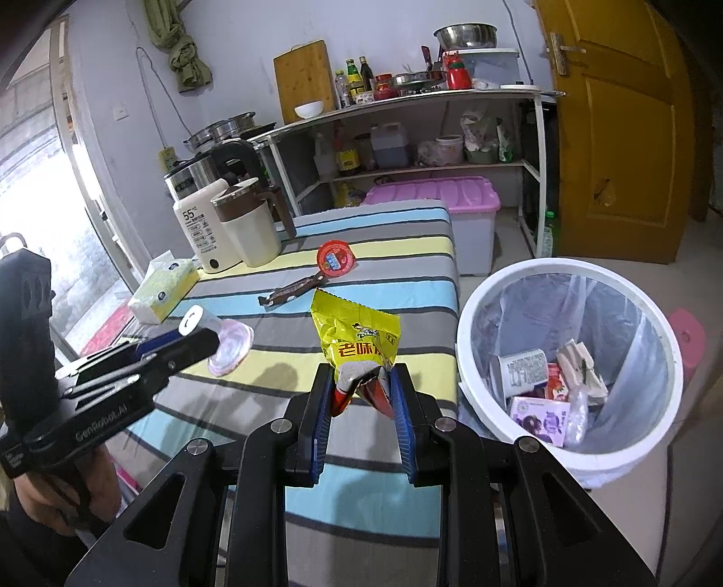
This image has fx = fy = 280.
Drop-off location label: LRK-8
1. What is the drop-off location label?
The drop-off location label is LRK-8.
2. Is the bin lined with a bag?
Yes, it is.
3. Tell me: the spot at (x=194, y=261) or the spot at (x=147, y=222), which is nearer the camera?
spot at (x=194, y=261)
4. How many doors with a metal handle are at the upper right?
There is one door there.
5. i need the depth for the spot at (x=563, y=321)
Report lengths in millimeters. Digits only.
281
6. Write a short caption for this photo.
A gripper holds a small packet above a striped tablecloth in a home kitchen area.
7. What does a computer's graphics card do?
It processes and produces the images shown on the screen.
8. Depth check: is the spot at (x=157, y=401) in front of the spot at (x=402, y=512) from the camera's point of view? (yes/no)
no
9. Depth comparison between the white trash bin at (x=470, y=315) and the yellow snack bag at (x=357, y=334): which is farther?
white trash bin
